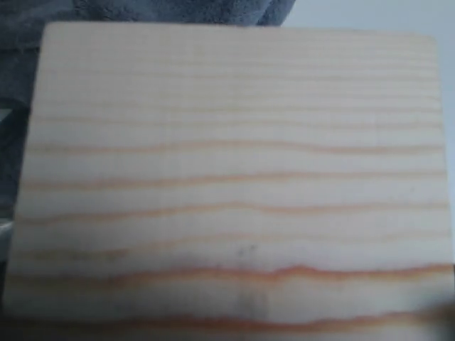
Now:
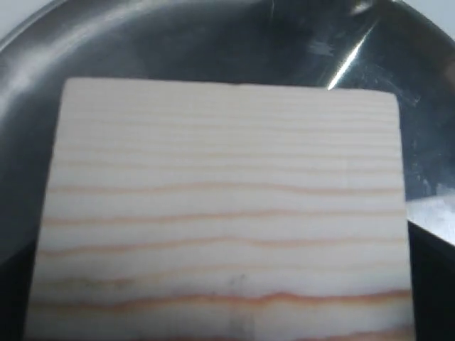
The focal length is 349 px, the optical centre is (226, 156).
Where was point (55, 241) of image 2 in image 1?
moved
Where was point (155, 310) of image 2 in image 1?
moved
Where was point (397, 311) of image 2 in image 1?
moved
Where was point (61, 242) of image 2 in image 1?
moved
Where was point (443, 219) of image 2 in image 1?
out of view
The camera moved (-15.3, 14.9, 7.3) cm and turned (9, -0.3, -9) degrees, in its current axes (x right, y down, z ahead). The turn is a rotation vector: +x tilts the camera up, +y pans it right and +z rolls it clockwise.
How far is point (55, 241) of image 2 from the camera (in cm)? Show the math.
Match in image 1: it moved, so can't triangulate
Estimated depth ≈ 7.2 cm
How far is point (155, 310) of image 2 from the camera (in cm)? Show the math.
Match in image 1: it moved, so can't triangulate
Estimated depth ≈ 7.0 cm
